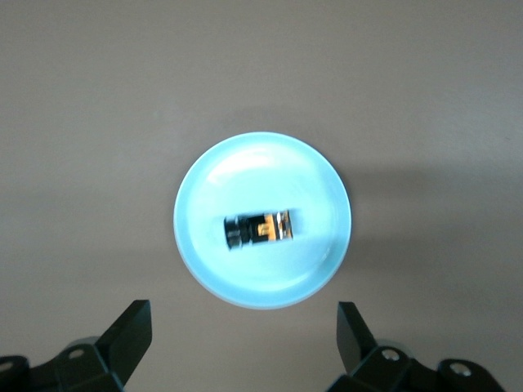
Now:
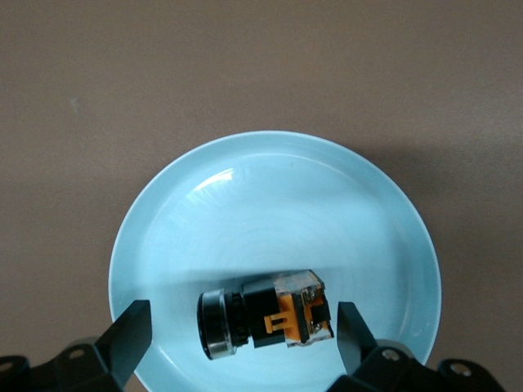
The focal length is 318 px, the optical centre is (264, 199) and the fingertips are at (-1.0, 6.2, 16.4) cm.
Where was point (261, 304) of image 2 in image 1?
[256, 221]
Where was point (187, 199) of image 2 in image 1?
[218, 169]
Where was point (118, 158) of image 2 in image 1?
[179, 145]
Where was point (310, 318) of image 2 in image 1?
[281, 228]
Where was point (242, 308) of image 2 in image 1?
[246, 224]
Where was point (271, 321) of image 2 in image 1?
[261, 228]
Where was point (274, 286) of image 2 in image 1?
[264, 212]
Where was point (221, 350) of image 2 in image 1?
[236, 244]
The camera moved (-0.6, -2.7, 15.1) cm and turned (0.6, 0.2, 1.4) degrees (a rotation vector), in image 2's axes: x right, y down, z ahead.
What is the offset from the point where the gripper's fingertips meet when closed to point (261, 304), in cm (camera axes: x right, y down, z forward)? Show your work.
Same point in image 1: (256, 221)
Lens distortion: small
Without the rotation = (256, 221) rotated by (-0.6, -0.2, -1.4) degrees = (255, 225)
Shift in y = 225 - 304 = -79 px
Pixels from centre = 225 - 199 = 26 px
Depth = (focal length * move down - pixels from centre * move ahead) / shift = (318 * (-2.7) - 26 * 15.1) / (-79) = (-858.6 - 392.6) / (-79) = -1251.2 / (-79) = 15.8 cm
Right of the camera = (x - centre x) * depth / focal length = (261 - 264) * 15.8 / 318 = -0.1 cm
Down from the camera = (y - centre y) * depth / focal length = (304 - 199) * 15.8 / 318 = 5.2 cm
Offset = (right, down, depth) - fingertips = (-0.1, 5.2, 15.8) - (-1.0, 6.2, 16.4) = (0.9, -1.0, -0.6) cm
Is that point where the fingertips would close? maybe
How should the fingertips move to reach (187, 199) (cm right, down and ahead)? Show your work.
Same point in image 1: (218, 169)
Lens distortion: small
Without the rotation = (218, 169) rotated by (-0.6, -0.2, -1.4) degrees = (216, 173)
Shift in x = 216 - 187 = 29 px
Pixels from centre = 216 - 264 = -48 px
Depth = (focal length * move right - pixels from centre * move ahead) / shift = (318 * (-0.6) - (-48) * 15.1) / 29 = (-190.8 - (-724.8)) / 29 = 534 / 29 = 18.4 cm
Right of the camera = (x - centre x) * depth / focal length = (187 - 264) * 18.4 / 318 = -4.5 cm
Down from the camera = (y - centre y) * depth / focal length = (199 - 199) * 18.4 / 318 = 0.0 cm
Offset = (right, down, depth) - fingertips = (-4.5, 0.0, 18.4) - (-1.0, 6.2, 16.4) = (-3.5, -6.2, 2.0) cm
Is that point where the fingertips would close? no
